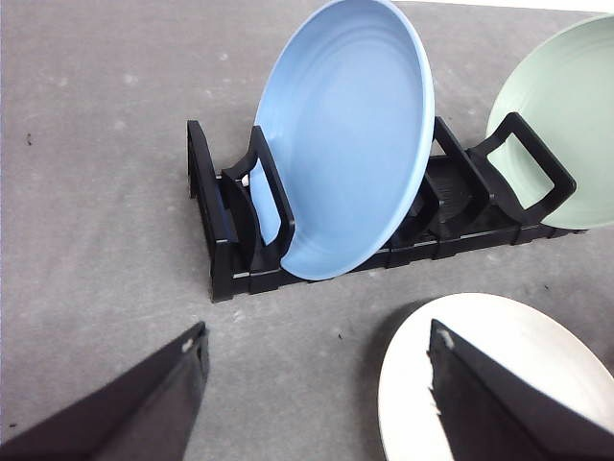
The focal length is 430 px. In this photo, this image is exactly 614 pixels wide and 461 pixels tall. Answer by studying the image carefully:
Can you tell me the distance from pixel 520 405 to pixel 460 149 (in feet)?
1.10

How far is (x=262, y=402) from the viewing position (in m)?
0.30

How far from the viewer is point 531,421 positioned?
7.8cm

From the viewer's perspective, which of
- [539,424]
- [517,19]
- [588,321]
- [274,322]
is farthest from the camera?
[517,19]

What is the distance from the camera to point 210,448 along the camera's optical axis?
281mm

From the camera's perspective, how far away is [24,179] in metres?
0.37

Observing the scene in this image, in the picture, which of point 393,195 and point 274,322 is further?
point 274,322

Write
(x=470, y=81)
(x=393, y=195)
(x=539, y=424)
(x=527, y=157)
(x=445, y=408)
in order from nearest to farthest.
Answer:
(x=539, y=424) < (x=445, y=408) < (x=393, y=195) < (x=527, y=157) < (x=470, y=81)

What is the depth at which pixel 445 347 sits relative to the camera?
0.11 m

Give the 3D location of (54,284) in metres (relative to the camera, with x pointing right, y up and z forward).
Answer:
(-0.195, -0.040, 0.322)

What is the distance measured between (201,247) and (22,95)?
0.25m

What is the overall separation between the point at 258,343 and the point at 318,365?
4.8 centimetres

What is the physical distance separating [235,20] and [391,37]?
38.2 centimetres

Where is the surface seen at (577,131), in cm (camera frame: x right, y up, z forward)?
(25.6, 9.8, 43.6)

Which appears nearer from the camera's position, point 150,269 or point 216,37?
point 150,269

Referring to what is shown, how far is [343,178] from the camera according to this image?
33.1 centimetres

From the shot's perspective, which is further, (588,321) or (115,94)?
(115,94)

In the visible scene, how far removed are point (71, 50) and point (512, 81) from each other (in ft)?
1.60

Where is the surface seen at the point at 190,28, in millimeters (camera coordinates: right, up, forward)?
(-166, 260, 565)

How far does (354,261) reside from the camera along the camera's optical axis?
0.915 feet

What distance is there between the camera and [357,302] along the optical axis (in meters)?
0.37

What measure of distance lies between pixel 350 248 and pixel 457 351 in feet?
0.64

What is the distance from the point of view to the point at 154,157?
1.375 ft
